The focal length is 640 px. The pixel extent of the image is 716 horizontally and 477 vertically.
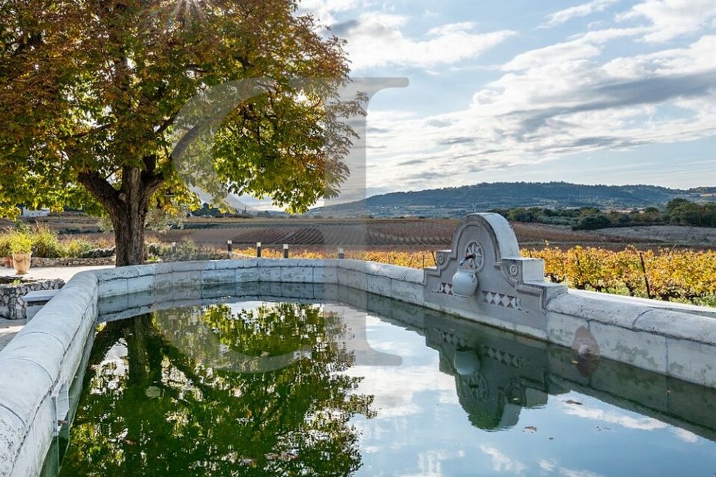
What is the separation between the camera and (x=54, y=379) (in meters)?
4.81

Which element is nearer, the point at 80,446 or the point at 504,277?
the point at 80,446

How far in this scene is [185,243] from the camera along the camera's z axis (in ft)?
78.0

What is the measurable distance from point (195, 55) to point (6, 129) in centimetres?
386

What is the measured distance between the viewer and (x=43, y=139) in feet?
39.6

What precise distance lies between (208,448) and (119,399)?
6.18 feet

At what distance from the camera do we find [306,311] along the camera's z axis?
1299cm

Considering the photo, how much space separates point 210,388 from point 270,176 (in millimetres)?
8751

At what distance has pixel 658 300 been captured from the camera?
29.6 ft

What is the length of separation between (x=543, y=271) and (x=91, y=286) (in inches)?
295

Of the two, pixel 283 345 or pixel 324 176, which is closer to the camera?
pixel 283 345

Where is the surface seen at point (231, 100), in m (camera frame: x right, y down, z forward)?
(-2.95, -3.18, 14.36)

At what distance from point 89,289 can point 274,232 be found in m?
16.9

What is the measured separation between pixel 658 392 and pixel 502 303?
3408 mm

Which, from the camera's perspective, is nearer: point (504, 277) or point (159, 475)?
point (159, 475)

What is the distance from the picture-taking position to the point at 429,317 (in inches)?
472

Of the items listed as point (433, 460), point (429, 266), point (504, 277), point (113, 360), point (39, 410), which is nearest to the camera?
point (39, 410)

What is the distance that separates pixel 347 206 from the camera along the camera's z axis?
17438mm

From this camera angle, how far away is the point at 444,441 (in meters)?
5.48

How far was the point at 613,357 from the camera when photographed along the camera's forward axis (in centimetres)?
795

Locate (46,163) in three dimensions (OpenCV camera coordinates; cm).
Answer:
(-681, -164, 1321)

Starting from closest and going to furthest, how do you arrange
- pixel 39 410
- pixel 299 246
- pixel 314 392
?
pixel 39 410 < pixel 314 392 < pixel 299 246

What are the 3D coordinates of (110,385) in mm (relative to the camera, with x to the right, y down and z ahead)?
(-2859, 1685, 7094)
